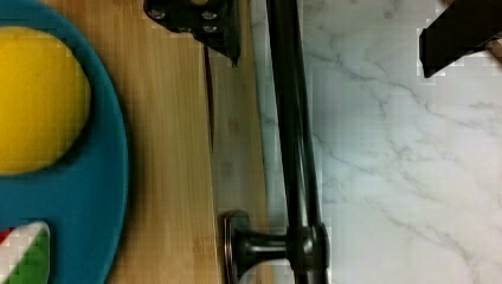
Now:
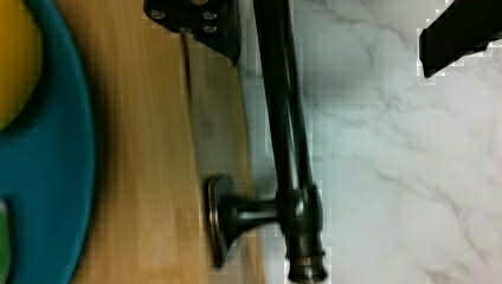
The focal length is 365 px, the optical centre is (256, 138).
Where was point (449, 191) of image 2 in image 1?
[459, 240]
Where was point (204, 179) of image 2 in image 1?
[221, 214]
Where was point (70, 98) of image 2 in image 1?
[113, 137]
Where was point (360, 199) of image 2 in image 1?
[372, 244]
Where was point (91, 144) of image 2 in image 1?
[127, 177]
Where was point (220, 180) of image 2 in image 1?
[236, 214]
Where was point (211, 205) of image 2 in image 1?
[226, 237]
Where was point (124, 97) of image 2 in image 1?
[158, 138]
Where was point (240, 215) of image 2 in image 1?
[252, 248]
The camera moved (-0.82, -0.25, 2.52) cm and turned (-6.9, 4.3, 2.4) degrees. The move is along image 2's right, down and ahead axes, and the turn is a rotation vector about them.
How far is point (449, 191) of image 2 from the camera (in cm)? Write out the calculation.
In image 1: (459, 240)
Lens distortion: small
Without the rotation = (459, 240) rotated by (6.9, -4.3, -2.4) degrees = (423, 184)
Parallax in x = 423 − 449 = -26 px
Pixels from centre = 423 − 256 = 167 px
Depth = (focal length × move right − pixels from centre × move ahead) / parallax = (365 × (-0.82) − 167 × 2.52) / (-26) = (-299.3 − 420.84) / (-26) = -720.14 / (-26) = 27.7 cm
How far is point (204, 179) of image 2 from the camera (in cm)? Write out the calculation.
In image 1: (221, 214)
Lens distortion: small
Without the rotation = (221, 214) rotated by (6.9, -4.3, -2.4) degrees = (196, 171)
Parallax in x = 196 − 204 = -8 px, too small to triangulate
Depth by eye ≈ 21.2 cm
